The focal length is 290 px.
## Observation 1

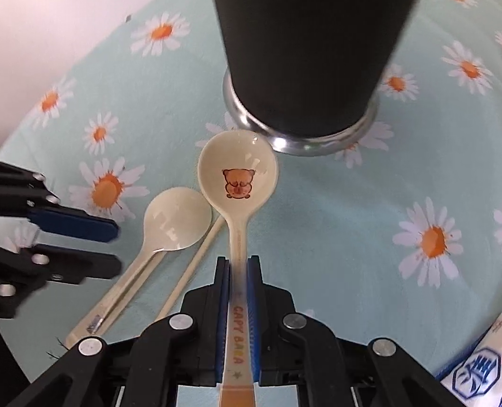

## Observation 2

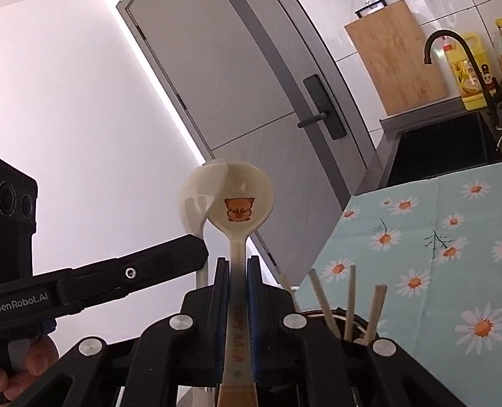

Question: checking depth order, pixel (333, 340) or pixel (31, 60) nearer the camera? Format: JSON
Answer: {"result": "pixel (333, 340)"}

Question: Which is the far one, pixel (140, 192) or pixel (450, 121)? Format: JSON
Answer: {"result": "pixel (140, 192)"}

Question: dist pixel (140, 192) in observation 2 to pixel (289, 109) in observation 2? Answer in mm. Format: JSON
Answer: {"result_mm": 832}

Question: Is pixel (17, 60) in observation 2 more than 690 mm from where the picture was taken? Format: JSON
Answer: {"result": true}

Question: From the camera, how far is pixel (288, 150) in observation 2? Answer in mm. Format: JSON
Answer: {"result_mm": 1341}

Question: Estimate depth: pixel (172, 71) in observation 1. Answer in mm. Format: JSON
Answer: {"result_mm": 220}

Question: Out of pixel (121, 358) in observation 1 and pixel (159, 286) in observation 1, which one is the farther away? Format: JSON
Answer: {"result": "pixel (159, 286) in observation 1"}

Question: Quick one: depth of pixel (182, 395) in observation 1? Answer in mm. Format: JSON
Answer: {"result_mm": 162}

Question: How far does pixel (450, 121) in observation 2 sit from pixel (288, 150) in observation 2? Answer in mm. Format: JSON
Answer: {"result_mm": 754}

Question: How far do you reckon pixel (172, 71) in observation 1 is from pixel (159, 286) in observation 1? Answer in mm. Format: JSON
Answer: {"result_mm": 170}

